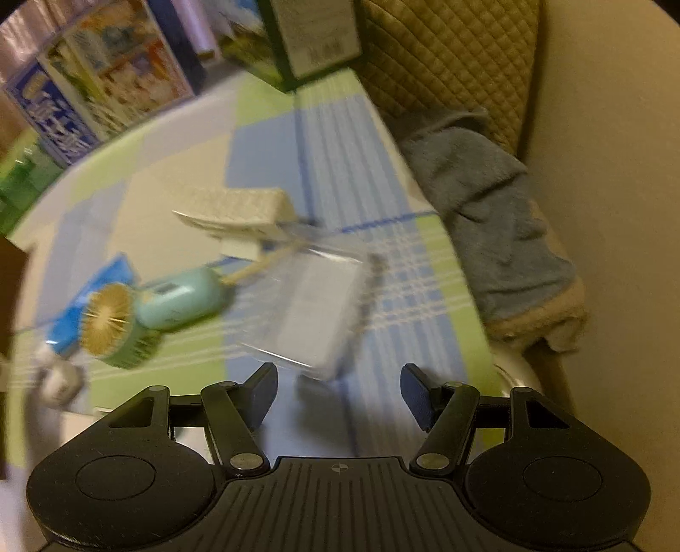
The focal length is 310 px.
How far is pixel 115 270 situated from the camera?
25.1 centimetres

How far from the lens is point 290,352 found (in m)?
0.20

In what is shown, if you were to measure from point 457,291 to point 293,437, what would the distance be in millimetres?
139

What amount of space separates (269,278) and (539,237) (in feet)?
1.79

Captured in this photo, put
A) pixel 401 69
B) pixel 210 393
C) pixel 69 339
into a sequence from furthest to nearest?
pixel 401 69 > pixel 69 339 > pixel 210 393

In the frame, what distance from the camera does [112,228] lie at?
282 millimetres

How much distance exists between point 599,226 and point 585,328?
0.731 ft

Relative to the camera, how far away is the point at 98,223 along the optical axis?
292 millimetres

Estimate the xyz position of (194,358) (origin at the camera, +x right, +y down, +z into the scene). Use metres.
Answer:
(-0.104, 0.047, 0.208)

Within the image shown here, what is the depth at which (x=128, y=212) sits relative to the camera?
0.29 meters

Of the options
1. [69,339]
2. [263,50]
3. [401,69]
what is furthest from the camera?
[401,69]

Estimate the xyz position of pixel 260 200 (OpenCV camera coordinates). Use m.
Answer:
(-0.052, -0.061, 0.201)

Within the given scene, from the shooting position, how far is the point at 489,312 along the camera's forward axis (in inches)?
18.63

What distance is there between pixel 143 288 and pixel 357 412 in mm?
207

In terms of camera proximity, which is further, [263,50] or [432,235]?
[263,50]

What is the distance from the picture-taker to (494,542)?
3.3 centimetres

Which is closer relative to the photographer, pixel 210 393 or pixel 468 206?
pixel 210 393

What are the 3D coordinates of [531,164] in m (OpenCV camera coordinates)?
(0.506, -0.338, 0.679)

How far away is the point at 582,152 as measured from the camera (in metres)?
0.47

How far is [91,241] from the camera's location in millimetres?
283

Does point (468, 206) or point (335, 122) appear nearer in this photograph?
point (335, 122)

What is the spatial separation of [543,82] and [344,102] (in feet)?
1.84

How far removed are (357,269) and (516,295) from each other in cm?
38.9
